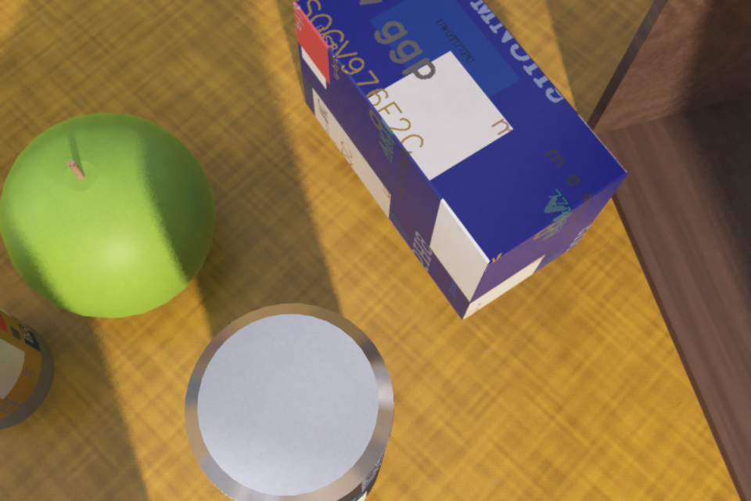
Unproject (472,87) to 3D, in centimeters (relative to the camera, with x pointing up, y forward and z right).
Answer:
(6.0, 29.8, 3.6)

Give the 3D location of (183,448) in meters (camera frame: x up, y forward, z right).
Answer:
(-0.080, 0.327, -0.078)

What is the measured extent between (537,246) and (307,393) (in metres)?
0.133

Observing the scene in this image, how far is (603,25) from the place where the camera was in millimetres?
399

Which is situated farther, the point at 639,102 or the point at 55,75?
the point at 55,75

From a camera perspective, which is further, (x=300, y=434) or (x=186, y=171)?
(x=186, y=171)

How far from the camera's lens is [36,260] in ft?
0.945

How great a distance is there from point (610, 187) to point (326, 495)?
15.7 cm

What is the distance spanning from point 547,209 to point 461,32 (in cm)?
7.7

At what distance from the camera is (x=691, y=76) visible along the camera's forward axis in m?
0.343

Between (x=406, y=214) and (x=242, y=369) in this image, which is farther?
(x=406, y=214)

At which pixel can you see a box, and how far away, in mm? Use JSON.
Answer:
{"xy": [454, 137], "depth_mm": 291}

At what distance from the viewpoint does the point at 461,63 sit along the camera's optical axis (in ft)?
0.987

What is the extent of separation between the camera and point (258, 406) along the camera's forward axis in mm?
200

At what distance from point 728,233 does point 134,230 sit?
0.251 meters

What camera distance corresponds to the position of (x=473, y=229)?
27.9 cm

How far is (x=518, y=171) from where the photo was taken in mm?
287

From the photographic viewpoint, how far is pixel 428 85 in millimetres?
297
